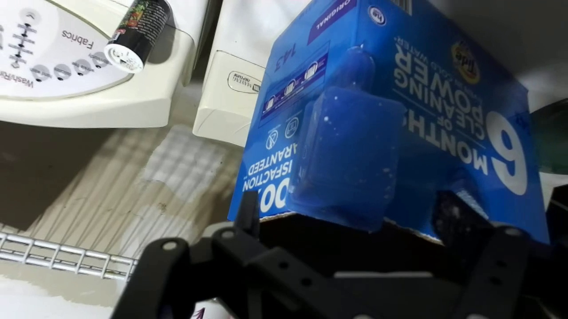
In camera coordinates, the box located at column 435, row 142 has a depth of 0.260 metres.
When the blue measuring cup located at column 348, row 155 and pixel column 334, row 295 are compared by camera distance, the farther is the blue measuring cup located at column 348, row 155.
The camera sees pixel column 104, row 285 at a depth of 0.587 metres.
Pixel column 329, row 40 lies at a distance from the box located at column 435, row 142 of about 0.120 metres.
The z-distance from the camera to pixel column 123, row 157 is 0.699 metres.
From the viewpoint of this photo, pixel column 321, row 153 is 0.169 metres away.
